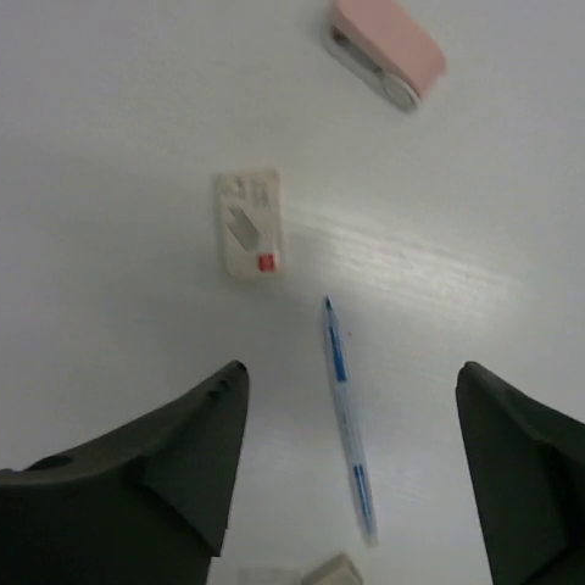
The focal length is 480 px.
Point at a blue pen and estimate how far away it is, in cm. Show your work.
Position in the image: (347, 421)
Endpoints: (324, 299), (372, 545)
Span in the image = sqrt((372 - 324)**2 + (545 - 299)**2) = 251 px
Actual span ~ 14.6 cm
Depth = focal length * actual span / span in the image = 480 * 14.6 / 251 = 27.9 cm
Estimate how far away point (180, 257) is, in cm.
25.1
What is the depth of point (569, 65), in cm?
26.8
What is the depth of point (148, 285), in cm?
25.0
